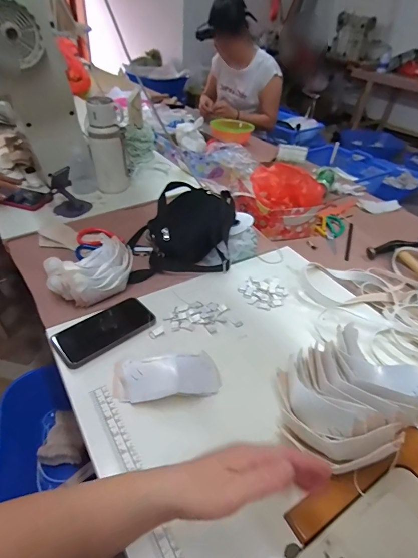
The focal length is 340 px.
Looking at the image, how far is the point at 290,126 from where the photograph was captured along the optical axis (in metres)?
2.143

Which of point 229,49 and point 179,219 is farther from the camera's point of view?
point 229,49

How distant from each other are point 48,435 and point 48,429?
5.5 centimetres

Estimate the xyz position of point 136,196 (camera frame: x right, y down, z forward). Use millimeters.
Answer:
(-193, -220, 917)

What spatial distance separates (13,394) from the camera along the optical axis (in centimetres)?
106.8

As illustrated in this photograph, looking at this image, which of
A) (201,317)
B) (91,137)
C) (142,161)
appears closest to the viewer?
(201,317)

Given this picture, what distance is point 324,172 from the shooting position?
1.216 metres

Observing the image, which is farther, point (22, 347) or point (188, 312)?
point (22, 347)

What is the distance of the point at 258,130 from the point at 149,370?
166.8cm

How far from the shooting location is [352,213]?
3.677ft

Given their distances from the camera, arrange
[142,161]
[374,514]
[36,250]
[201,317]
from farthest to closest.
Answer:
[142,161] > [36,250] > [201,317] > [374,514]

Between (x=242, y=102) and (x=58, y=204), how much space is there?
4.029 ft

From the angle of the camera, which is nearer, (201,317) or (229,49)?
(201,317)

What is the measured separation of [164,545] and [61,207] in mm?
739

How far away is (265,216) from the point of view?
0.927 metres

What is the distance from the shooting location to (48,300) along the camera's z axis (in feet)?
2.203

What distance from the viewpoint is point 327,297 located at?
2.134 feet

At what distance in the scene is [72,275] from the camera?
619mm

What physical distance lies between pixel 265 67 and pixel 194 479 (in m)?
1.780

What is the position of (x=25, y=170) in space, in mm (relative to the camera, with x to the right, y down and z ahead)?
(-540, -318, 1014)

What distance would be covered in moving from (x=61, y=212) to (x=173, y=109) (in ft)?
4.062

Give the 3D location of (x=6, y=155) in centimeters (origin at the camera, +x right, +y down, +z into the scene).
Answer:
(-59.2, -36.0, 100.7)

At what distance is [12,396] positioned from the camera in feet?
3.498
